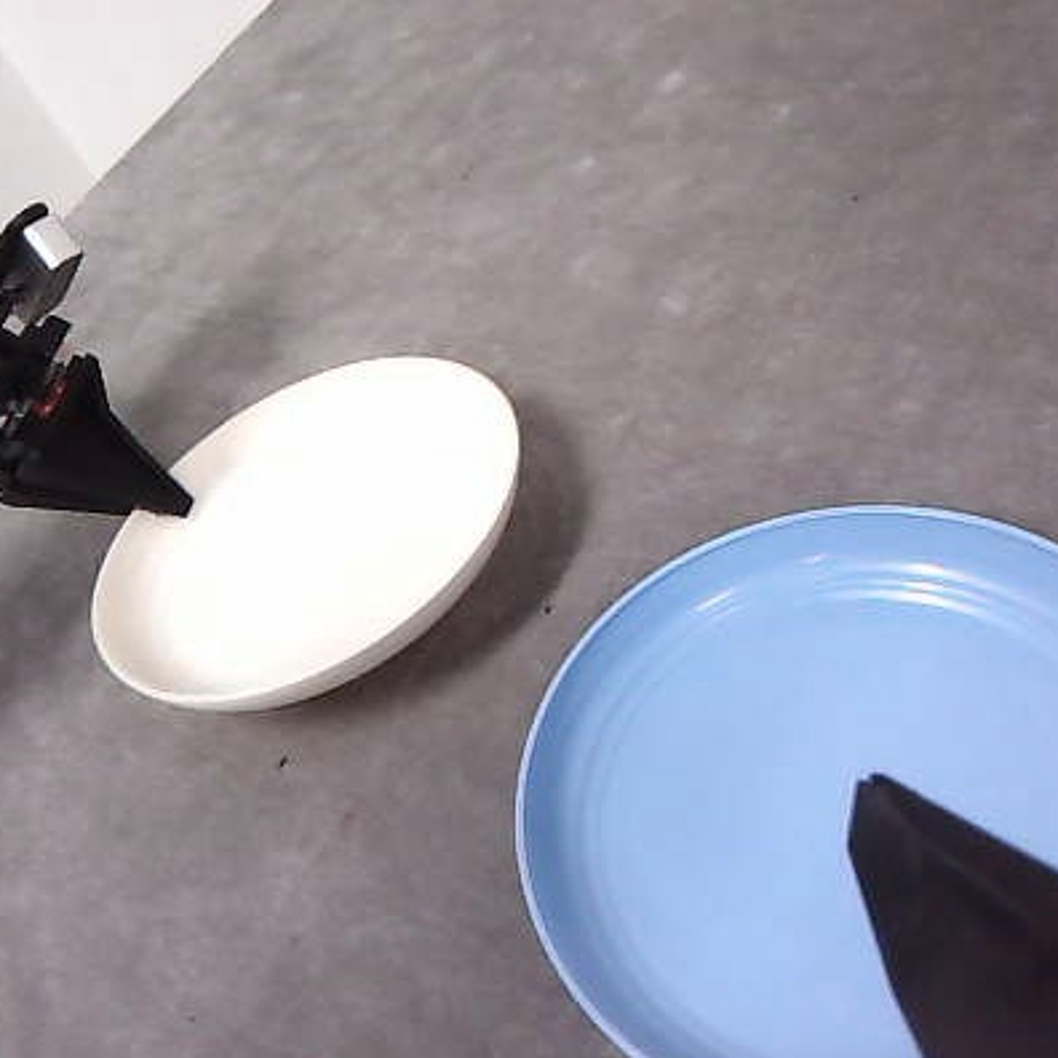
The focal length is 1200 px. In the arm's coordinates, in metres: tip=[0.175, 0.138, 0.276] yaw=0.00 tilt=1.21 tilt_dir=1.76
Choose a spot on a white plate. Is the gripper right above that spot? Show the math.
White plate: pixel (308, 549)
Going straight down, the gripper lands: below the picture
Error right in the picture ~ -0.160 m
Error up in the picture ~ 0.305 m
Picture right, in the arm's axes = (cos(yaw), sin(yaw)) = (cos(0.00), sin(0.00)) = (1.000, 0.000)
Picture up, in the arm's axes = (-sin(yaw), cos(yaw)) = (0.000, 1.000)
Move = error right * picture right + error up * picture up = -0.160 * (1.000, 0.000) + 0.305 * (0.000, 1.000) = (-0.160, 0.305) m
New position = tip + move = (0.175, 0.138) + (-0.160, 0.305) = (0.015, 0.443) m
Distance to move = sqrt((-0.160)**2 + 0.305**2) = 0.344 m
Lined up (within 0.02 m)? 0.344 >= 0.02, so no
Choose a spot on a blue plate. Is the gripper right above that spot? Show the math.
Blue plate: pixel (762, 800)
Going straight down, the gripper lands: below the picture
Error right in the picture ~ 0.002 m
Error up in the picture ~ 0.143 m
Picture right, in the arm's axes = (cos(yaw), sin(yaw)) = (cos(0.00), sin(0.00)) = (1.000, 0.000)
Picture up, in the arm's axes = (-sin(yaw), cos(yaw)) = (0.000, 1.000)
Move = error right * picture right + error up * picture up = 0.002 * (1.000, 0.000) + 0.143 * (0.000, 1.000) = (0.002, 0.143) m
New position = tip + move = (0.175, 0.138) + (0.002, 0.143) = (0.177, 0.281) m
Distance to move = sqrt(0.002**2 + 0.143**2) = 0.143 m
Lined up (within 0.02 m)? 0.143 >= 0.02, so no
